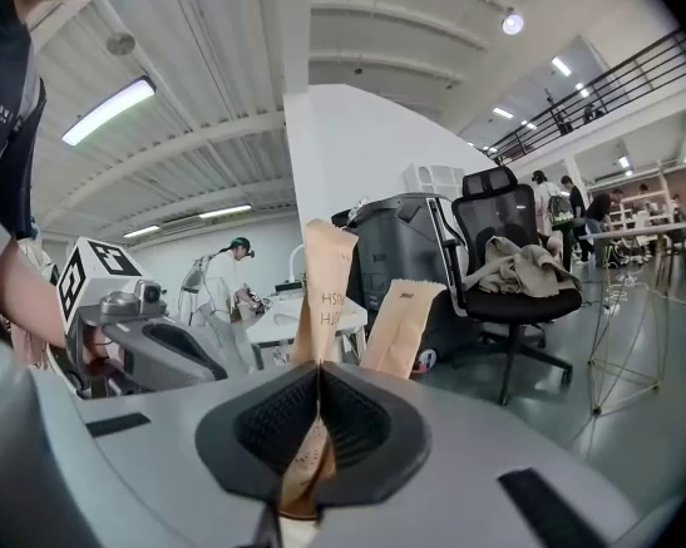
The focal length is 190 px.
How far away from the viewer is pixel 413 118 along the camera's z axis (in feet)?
8.169

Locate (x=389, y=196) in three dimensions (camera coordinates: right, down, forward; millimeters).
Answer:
(627, -1026, 2399)

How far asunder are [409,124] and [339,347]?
3272mm

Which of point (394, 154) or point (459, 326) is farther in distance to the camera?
point (394, 154)

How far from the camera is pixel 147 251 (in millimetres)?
3428

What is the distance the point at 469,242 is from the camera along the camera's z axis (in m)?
1.051

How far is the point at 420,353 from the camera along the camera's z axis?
99.9cm

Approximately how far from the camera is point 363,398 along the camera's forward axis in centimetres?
7.2

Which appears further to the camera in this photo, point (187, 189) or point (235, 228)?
point (235, 228)

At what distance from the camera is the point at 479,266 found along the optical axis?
3.283 feet

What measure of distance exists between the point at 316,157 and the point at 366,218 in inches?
26.33

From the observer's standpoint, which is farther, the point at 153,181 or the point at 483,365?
the point at 153,181

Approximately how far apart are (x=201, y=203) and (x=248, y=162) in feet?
4.978

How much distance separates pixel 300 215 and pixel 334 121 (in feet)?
6.333

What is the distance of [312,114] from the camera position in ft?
4.364

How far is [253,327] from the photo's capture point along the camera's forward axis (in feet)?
2.278

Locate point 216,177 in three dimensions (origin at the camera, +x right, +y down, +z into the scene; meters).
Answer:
(-2.195, -1.719, 2.681)

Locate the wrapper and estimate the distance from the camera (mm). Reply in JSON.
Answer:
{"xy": [324, 285], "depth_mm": 108}
